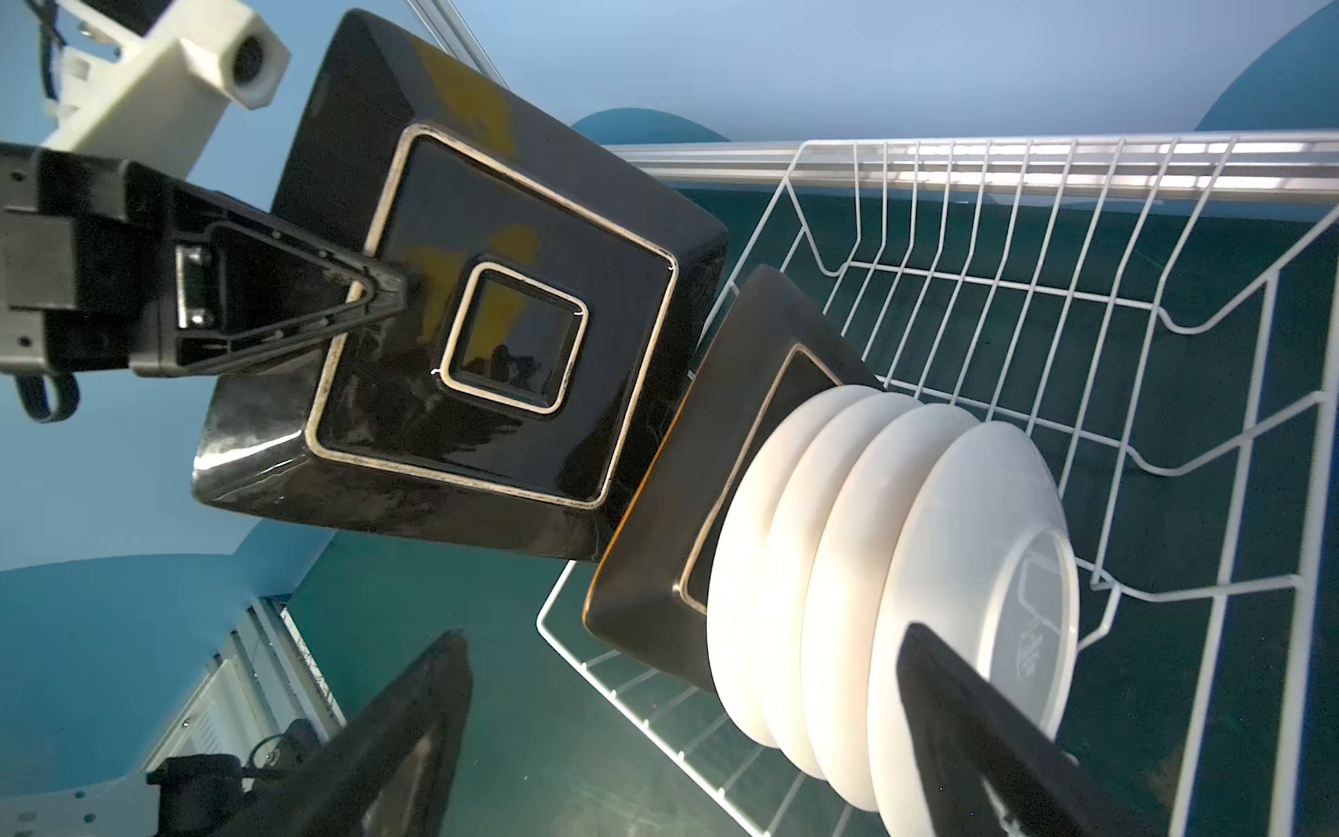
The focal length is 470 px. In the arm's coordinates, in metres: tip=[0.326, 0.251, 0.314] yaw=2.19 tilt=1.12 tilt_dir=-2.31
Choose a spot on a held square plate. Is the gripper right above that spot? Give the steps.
Held square plate: at (471, 347)
Spot straight below the gripper: (800, 690)
Error right in the image: about -0.116 m
Error up in the image: about 0.132 m
Image right, in the arm's axes = (cos(yaw), sin(yaw)) = (cos(2.19), sin(2.19)) = (-0.580, 0.814)
Image up, in the arm's axes = (-sin(yaw), cos(yaw)) = (-0.814, -0.580)
Move = error right * image right + error up * image up = -0.116 * (-0.580, 0.814) + 0.132 * (-0.814, -0.580) = (-0.040, -0.171) m
Goal = tip + move = (0.326, 0.251) + (-0.040, -0.171) = (0.286, 0.080) m
Distance to move = sqrt((-0.040)^2 + (-0.171)^2) = 0.176 m
Lined up (within 0.02 m)? 0.176 >= 0.02, so no
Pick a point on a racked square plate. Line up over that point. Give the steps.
Racked square plate: at (710, 471)
Spot straight below the gripper: (800, 690)
Error right in the image: about -0.024 m
Error up in the image: about 0.086 m
Image right, in the arm's axes = (cos(yaw), sin(yaw)) = (cos(2.19), sin(2.19)) = (-0.580, 0.814)
Image up, in the arm's axes = (-sin(yaw), cos(yaw)) = (-0.814, -0.580)
Move = error right * image right + error up * image up = -0.024 * (-0.580, 0.814) + 0.086 * (-0.814, -0.580) = (-0.056, -0.069) m
Goal = tip + move = (0.326, 0.251) + (-0.056, -0.069) = (0.270, 0.182) m
Distance to move = sqrt((-0.056)^2 + (-0.069)^2) = 0.089 m
Lined up already (within 0.02 m)? 0.089 >= 0.02, so no
